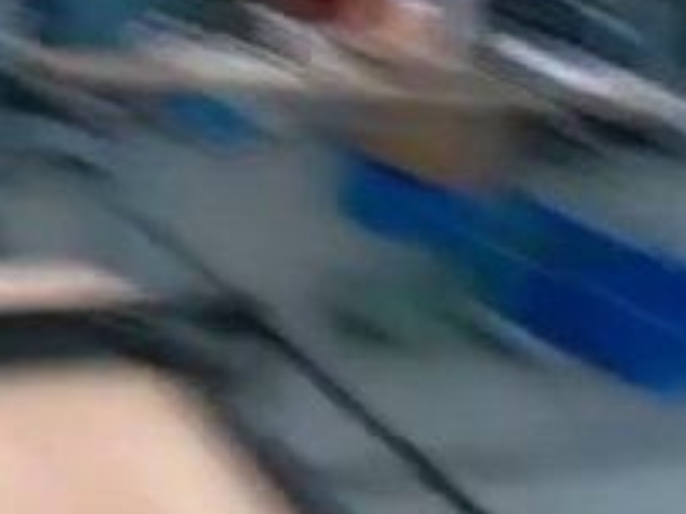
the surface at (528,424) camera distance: 2.8 m
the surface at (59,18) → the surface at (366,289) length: 1.3 m
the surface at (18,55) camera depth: 2.2 m
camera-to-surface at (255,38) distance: 2.7 m
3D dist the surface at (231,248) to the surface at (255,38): 1.2 m
